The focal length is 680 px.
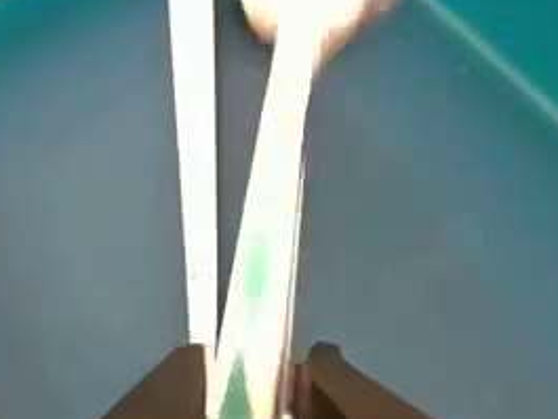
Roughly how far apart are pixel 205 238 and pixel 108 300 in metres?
0.028

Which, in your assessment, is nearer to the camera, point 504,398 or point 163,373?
point 163,373

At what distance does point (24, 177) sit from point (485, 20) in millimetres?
131

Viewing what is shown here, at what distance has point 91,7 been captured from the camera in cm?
21.6

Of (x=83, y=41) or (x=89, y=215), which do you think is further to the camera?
(x=83, y=41)

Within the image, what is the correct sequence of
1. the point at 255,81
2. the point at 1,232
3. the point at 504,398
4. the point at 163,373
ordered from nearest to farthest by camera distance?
the point at 163,373, the point at 504,398, the point at 1,232, the point at 255,81

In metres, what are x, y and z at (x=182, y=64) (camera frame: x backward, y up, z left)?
(-0.200, 0.042, 0.029)

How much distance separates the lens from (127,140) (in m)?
0.187

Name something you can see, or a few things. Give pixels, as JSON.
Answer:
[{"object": "turquoise-handled spoon", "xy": [279, 129]}]

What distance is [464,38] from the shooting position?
201 millimetres

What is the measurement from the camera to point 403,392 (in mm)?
150

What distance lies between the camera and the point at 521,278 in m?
0.162

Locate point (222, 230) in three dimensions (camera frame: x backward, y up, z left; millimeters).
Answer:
(-170, -5, 15)

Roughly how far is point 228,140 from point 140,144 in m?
0.024

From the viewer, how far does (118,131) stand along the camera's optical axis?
0.619 feet

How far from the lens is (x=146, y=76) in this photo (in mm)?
199

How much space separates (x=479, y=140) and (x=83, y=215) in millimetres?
103

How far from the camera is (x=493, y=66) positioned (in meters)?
0.195
